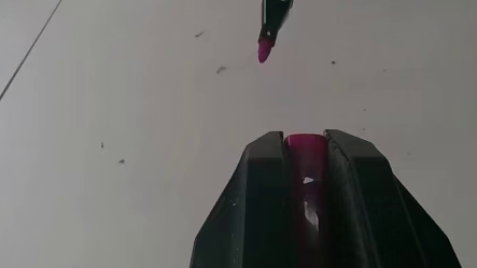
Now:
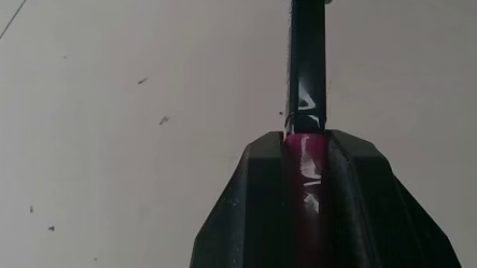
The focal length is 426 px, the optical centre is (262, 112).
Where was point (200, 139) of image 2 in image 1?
[251, 91]
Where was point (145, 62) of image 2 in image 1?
[198, 22]
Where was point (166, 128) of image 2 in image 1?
[219, 81]
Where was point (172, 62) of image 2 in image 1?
[224, 22]
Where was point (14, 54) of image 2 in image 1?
[74, 14]
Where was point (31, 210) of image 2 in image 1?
[97, 151]
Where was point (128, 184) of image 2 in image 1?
[184, 130]
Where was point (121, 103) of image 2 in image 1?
[175, 59]
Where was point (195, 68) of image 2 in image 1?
[245, 26]
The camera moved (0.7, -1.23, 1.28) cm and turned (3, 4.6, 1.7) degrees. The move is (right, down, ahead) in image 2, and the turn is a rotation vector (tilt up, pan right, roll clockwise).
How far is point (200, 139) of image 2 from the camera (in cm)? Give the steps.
Match in image 1: (251, 91)
Lens distortion: small
Without the rotation = (251, 91) rotated by (-3, -4.6, -1.7) degrees = (216, 114)
Disparity in y = 114 - 139 = -25 px
Pixels from centre = 114 - 112 = 2 px
Depth = (focal length * move down - pixels from centre * move ahead) / disparity = (426 * (-1.23) - 2 * 1.28) / (-25) = (-523.98 - 2.56) / (-25) = -526.54 / (-25) = 21.1 cm
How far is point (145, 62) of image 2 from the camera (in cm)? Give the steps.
Match in image 1: (198, 22)
Lens distortion: small
Without the rotation = (198, 22) rotated by (-3, -4.6, -1.7) degrees = (161, 46)
Disparity in x = 161 - 145 = 16 px
Pixels from centre = 161 - 262 = -101 px
Depth = (focal length * move right - pixels from centre * move ahead) / disparity = (426 * 0.7 - (-101) * 1.28) / 16 = (298.2 - (-129.28)) / 16 = 427.48 / 16 = 26.7 cm
